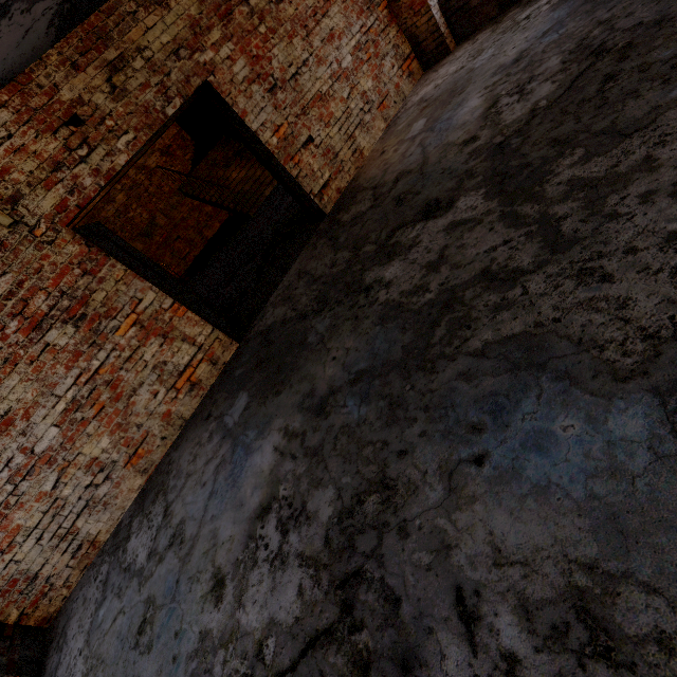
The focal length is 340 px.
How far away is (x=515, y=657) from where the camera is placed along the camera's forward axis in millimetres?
1169

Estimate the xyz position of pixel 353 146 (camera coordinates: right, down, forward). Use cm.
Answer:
(25, -309, 545)

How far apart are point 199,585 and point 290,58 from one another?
20.0 ft

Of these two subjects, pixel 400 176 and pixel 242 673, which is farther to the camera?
pixel 400 176

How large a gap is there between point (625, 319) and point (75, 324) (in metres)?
4.52

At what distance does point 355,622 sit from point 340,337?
197 centimetres

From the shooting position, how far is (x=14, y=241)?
10.5 feet

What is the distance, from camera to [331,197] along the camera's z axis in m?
5.27

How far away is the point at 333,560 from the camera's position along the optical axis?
6.02 feet

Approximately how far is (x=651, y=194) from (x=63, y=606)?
20.2 feet

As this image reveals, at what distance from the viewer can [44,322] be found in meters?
3.39

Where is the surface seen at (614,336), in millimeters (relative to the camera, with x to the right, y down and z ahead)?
(1255, -7, 1542)

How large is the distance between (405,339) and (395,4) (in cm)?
634

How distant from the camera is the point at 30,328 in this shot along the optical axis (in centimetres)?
333

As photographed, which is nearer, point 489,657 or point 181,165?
point 489,657

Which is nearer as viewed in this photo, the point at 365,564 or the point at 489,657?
the point at 489,657

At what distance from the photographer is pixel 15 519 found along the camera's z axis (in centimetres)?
338

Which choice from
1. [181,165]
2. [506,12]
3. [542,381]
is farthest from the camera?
[181,165]

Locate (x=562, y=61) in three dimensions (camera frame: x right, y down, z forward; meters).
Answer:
(2.12, -2.62, 3.21)

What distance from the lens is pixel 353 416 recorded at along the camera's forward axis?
92.8 inches

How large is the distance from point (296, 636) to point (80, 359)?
133 inches

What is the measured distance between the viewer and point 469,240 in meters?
2.62

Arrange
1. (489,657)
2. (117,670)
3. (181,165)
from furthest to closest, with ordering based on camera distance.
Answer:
(181,165) → (117,670) → (489,657)
